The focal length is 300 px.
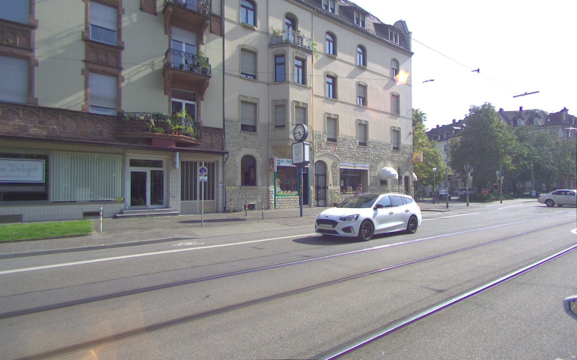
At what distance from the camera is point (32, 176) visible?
43.6ft

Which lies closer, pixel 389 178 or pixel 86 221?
pixel 86 221

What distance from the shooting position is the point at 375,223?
9445 mm

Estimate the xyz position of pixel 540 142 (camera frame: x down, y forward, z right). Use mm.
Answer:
(-6782, 51846, 43845)

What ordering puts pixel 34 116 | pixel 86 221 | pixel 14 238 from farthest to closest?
pixel 34 116, pixel 86 221, pixel 14 238

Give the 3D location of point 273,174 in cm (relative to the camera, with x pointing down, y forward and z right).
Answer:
(-53, 2075, -119)

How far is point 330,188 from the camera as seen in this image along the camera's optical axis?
24143 mm

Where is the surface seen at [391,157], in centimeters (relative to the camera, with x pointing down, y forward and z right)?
(-235, 2917, 995)

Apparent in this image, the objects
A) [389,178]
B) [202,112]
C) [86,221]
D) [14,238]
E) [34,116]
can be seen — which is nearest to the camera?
[14,238]

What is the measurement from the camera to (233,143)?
19.2 m

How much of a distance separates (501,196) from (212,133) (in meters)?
40.6

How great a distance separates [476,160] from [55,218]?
150ft

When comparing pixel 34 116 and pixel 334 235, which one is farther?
pixel 34 116

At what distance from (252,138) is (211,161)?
323 cm

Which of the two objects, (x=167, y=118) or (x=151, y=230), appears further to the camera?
(x=167, y=118)

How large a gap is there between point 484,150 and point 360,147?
27013 millimetres

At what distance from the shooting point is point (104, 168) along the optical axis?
15.0 metres

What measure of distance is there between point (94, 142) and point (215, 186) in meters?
6.76

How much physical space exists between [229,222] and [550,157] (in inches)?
2585

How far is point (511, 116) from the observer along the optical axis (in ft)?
236

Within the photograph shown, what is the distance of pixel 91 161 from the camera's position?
1464 cm

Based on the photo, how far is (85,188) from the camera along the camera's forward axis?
14.6 meters

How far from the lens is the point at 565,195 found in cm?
2533
